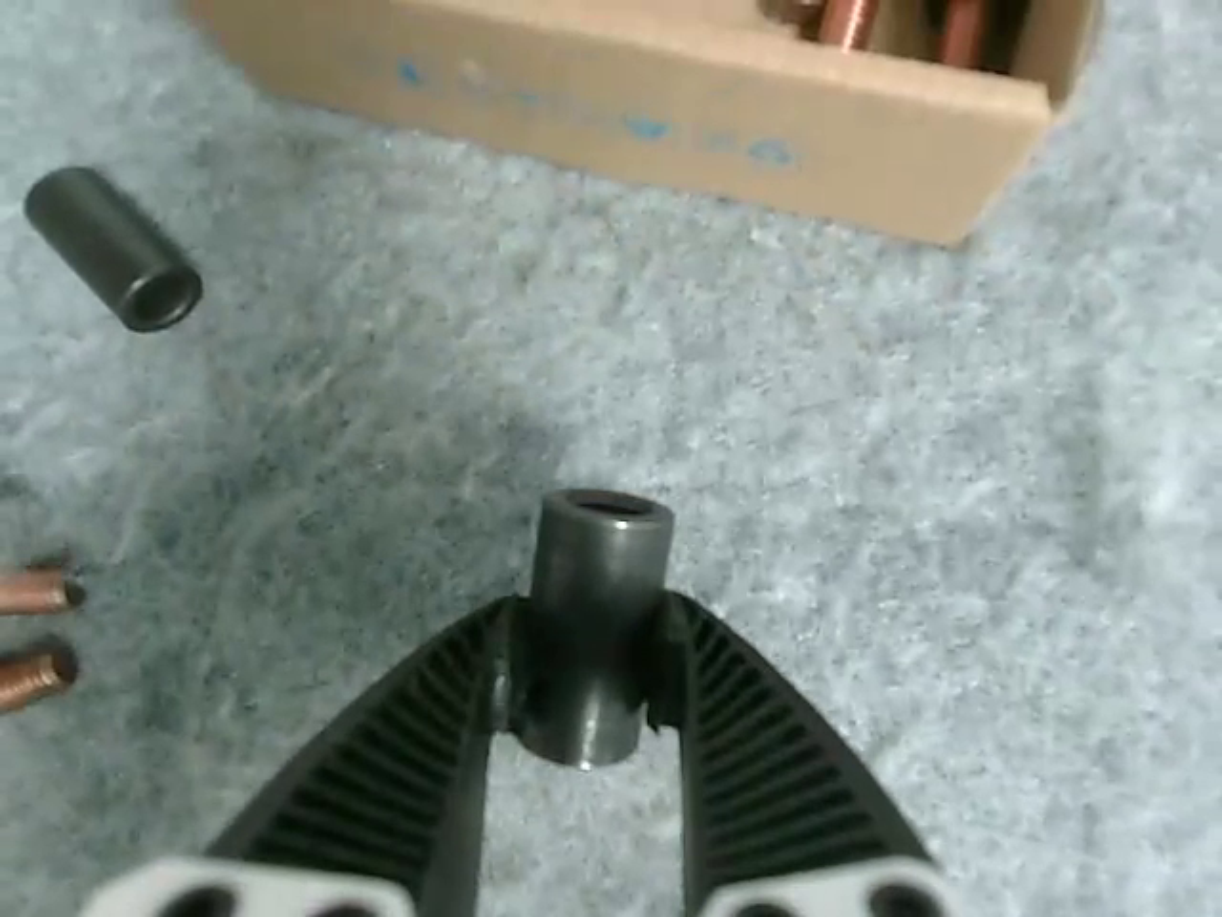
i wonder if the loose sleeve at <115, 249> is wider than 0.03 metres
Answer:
nope
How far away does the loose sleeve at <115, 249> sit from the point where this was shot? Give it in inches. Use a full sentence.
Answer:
From the viewpoint of this photo, the loose sleeve at <115, 249> is 6.9 inches away.
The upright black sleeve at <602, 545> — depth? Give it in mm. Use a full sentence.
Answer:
The range from the camera to the upright black sleeve at <602, 545> is 115 millimetres.
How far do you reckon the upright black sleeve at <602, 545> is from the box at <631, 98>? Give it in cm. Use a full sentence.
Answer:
Taking depth into account, the upright black sleeve at <602, 545> and the box at <631, 98> are 7.9 centimetres apart.
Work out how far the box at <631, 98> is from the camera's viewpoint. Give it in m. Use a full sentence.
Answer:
Looking through the camera, the box at <631, 98> is about 0.146 metres away.
